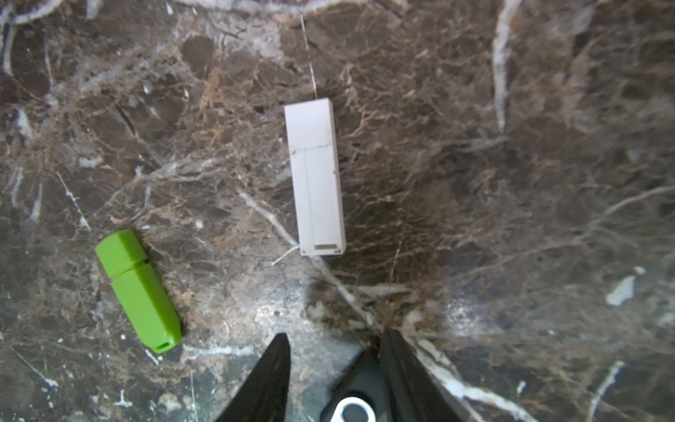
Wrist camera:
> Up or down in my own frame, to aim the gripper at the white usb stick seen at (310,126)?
up
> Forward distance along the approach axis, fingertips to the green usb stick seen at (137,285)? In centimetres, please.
2.4
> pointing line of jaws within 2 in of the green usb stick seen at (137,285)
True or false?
false
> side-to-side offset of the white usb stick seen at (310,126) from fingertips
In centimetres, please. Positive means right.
-1.1
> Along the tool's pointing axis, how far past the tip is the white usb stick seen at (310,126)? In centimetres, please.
3.0
